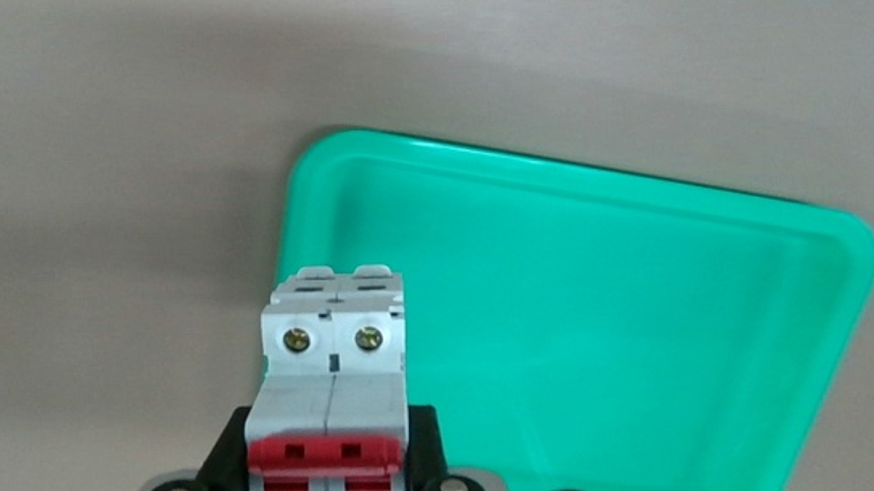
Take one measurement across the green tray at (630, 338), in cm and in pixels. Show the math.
Real size: about 33.9 cm
Edge pixels: (286, 208), (816, 409)
Size in the image = sqrt((816 - 286)^2 + (409 - 208)^2) = 567 px
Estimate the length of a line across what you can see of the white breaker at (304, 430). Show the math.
Real size: about 3.6 cm
Edge pixels: (246, 432), (407, 429)
Size in the image = sqrt((407 - 246)^2 + (432 - 429)^2) = 161 px
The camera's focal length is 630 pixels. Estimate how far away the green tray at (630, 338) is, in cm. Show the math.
Distance = focal length * real size / size in the image = 630 * 33.9 / 567 = 37.7 cm
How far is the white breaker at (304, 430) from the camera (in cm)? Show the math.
Distance = focal length * real size / size in the image = 630 * 3.6 / 161 = 14.1 cm
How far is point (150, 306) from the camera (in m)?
0.382
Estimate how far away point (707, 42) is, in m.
0.338
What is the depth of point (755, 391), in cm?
39.7
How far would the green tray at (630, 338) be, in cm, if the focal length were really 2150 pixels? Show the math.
Distance = focal length * real size / size in the image = 2150 * 33.9 / 567 = 128.5 cm
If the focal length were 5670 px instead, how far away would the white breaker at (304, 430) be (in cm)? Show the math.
Distance = focal length * real size / size in the image = 5670 * 3.6 / 161 = 126.8 cm
